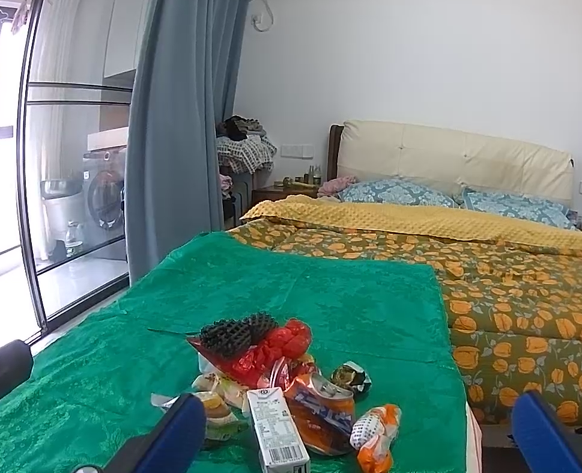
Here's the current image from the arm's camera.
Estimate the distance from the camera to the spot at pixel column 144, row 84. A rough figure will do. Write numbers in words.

One hundred seventy-eight centimetres

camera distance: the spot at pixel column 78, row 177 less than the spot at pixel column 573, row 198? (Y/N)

N

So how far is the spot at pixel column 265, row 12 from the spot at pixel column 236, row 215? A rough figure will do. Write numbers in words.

One hundred seventy centimetres

